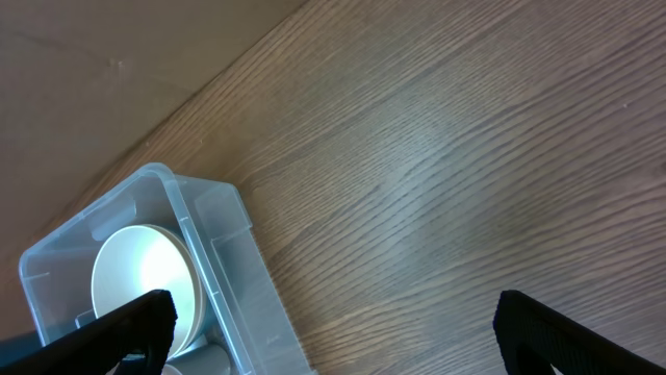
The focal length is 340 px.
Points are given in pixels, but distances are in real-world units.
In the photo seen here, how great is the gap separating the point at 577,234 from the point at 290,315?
1.120 ft

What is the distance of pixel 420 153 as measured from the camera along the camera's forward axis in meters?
0.386

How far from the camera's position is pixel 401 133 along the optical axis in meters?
0.394

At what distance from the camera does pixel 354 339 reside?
41.5 cm

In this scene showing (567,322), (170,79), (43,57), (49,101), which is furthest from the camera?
(170,79)

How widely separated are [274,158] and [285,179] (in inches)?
1.30

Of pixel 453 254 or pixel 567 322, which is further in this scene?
pixel 453 254

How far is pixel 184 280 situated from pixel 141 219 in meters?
0.099

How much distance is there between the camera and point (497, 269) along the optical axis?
359 mm

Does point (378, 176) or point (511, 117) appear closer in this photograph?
point (511, 117)

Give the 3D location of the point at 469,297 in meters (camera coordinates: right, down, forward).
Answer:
(0.153, 0.122, 0.369)

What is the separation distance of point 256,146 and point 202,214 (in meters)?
0.115

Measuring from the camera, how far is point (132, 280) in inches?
17.74

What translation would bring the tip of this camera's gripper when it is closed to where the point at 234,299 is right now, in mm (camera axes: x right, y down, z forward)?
(-99, 82, 254)

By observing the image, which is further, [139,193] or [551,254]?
[139,193]

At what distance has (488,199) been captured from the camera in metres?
0.362

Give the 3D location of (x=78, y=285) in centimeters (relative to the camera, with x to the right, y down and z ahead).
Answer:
(-35.2, 14.0, 46.8)

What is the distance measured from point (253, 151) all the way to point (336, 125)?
125 millimetres

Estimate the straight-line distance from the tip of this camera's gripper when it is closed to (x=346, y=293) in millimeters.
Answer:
339

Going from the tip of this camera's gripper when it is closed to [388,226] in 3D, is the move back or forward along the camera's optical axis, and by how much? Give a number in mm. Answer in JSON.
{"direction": "forward", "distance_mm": 305}

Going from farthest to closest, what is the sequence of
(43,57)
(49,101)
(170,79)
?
(170,79), (49,101), (43,57)

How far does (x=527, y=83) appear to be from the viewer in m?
0.348

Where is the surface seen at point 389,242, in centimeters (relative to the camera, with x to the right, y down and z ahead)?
(7.1, 6.6, 40.0)

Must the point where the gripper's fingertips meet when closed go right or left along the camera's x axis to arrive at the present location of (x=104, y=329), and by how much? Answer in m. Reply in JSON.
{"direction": "left", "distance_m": 0.046}

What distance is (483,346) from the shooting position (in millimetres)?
364

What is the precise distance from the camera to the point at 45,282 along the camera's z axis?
43.6 cm

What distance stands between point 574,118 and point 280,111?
33.3cm
